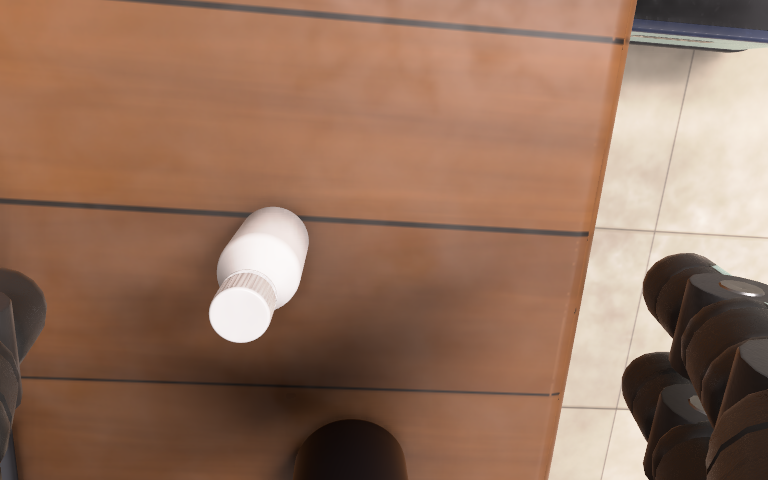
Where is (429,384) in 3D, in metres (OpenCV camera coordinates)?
(0.026, 0.084, 0.323)

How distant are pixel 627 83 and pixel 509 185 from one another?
38.94 inches

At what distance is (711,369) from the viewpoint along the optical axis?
4.00 inches

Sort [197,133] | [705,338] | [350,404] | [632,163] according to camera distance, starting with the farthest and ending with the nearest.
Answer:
[632,163] > [350,404] > [197,133] > [705,338]

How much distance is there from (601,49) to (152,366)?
29.1 centimetres

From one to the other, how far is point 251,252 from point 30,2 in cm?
16.0

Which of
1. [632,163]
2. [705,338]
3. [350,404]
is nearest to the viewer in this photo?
[705,338]

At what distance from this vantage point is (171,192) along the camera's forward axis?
283 millimetres

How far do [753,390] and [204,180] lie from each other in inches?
9.93

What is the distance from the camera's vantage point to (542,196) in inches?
11.63

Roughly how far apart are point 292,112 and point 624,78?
1.043 meters

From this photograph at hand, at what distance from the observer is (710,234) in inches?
48.73

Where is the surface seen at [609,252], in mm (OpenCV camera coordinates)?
(502, 28, 1235)

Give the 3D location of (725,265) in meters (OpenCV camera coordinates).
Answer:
(0.777, 0.058, 1.261)

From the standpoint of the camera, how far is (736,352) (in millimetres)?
92

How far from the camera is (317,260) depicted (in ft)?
0.976

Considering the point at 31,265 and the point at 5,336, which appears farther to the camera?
the point at 31,265

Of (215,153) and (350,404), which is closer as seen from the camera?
(215,153)

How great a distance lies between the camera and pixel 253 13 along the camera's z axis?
26.2cm

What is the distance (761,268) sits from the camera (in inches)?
49.96

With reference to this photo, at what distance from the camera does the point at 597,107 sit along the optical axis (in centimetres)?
28.4

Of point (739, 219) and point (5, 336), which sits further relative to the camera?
point (739, 219)

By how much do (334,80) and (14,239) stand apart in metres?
0.183
